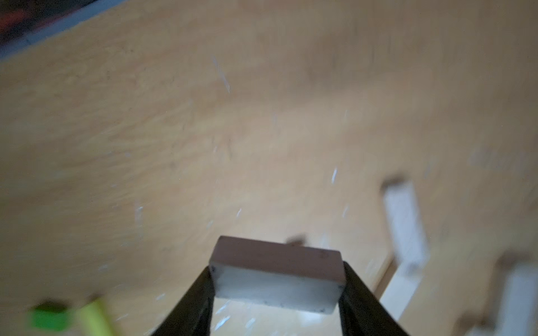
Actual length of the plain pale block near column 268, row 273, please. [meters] Estimated 0.059 m.
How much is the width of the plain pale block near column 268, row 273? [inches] Somewhere near 1.1 in.
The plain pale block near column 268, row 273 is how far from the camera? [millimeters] Close to 80 mm.
